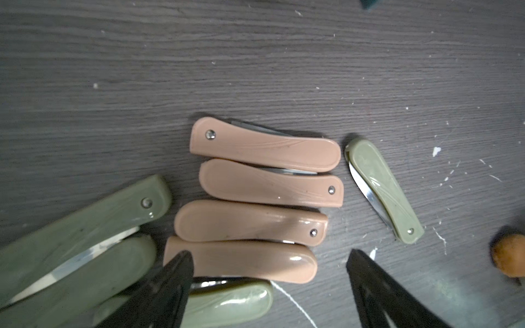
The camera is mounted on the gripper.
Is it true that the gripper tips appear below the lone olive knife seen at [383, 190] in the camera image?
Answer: yes
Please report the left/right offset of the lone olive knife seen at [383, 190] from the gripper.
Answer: right by 0.089 meters
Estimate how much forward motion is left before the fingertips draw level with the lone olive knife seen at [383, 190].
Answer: 0.052 meters
